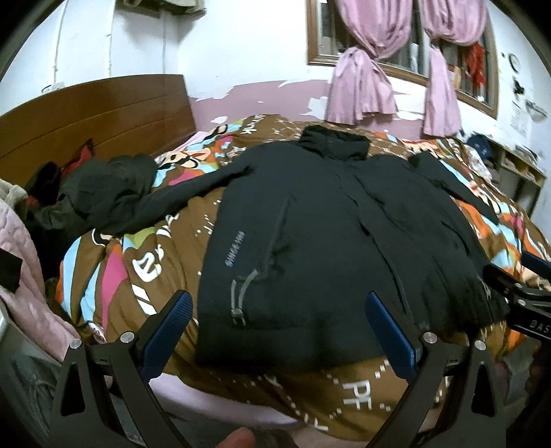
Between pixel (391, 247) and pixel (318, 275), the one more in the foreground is pixel (318, 275).
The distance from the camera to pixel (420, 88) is 976 mm.
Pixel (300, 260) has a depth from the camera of 213 mm.
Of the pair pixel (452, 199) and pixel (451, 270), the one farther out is pixel (452, 199).
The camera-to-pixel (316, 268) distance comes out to 202 mm.
